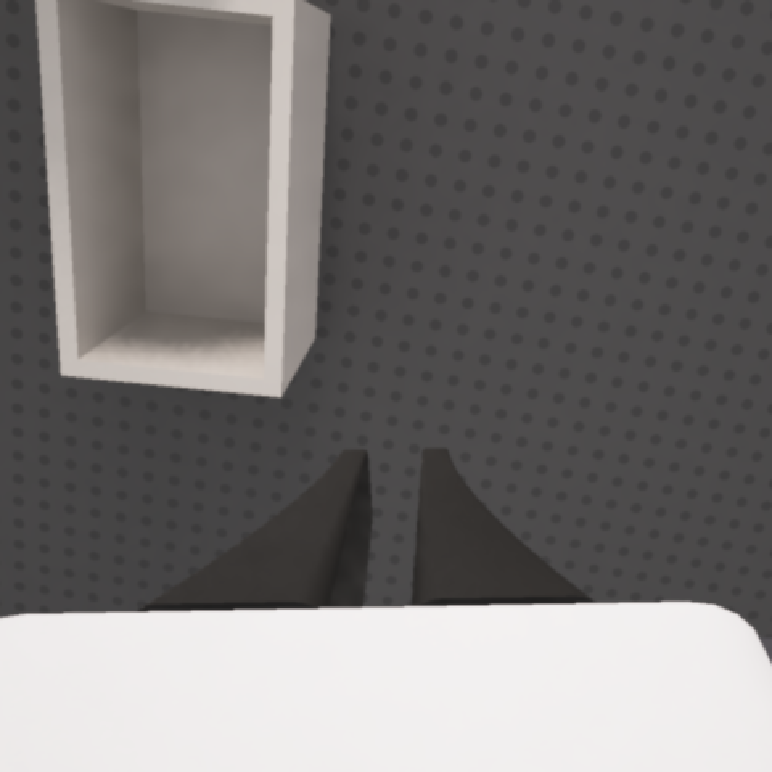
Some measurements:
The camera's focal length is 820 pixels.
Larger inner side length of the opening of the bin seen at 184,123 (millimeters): 129
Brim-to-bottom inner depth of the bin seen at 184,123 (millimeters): 72
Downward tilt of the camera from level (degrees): 69
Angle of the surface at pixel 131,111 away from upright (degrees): 0
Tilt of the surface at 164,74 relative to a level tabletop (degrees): 0
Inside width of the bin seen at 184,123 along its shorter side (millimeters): 72
